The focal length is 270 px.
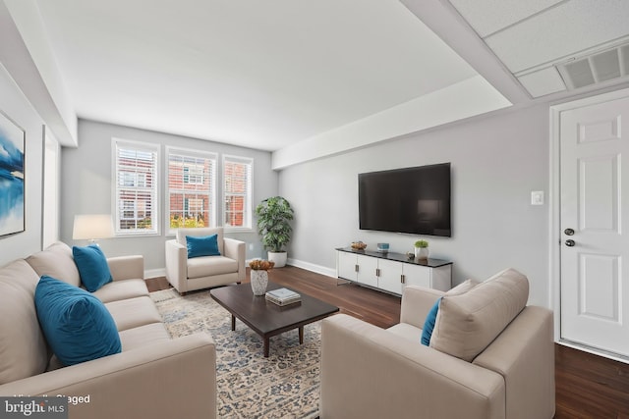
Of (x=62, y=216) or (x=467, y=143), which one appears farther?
(x=62, y=216)

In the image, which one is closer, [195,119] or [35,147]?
[35,147]

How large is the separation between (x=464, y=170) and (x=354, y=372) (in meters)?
2.83

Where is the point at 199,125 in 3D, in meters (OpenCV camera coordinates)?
(-1.84, -1.34, 4.37)

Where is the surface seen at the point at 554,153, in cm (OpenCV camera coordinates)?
(224, -52, 256)

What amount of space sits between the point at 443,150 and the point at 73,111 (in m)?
4.82

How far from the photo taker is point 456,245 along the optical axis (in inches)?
132

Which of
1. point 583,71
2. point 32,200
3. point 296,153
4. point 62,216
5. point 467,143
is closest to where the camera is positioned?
point 583,71

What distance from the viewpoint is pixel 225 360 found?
2148mm

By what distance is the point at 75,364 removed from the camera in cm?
109

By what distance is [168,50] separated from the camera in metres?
2.39

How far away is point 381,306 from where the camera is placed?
11.0 feet

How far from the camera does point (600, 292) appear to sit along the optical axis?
2.33 metres

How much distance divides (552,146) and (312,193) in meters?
3.68

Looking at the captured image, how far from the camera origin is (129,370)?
3.38 feet

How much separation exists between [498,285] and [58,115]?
3.89 metres

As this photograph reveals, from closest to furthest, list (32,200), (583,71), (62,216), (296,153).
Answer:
(583,71), (32,200), (62,216), (296,153)

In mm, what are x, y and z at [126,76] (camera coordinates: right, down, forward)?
(-1934, -1374, 2826)

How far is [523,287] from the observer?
4.79ft

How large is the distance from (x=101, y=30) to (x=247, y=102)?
1.58m

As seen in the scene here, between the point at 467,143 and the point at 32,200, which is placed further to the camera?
the point at 467,143

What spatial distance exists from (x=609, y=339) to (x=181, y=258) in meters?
4.43

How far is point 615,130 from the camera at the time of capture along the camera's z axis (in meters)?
2.28
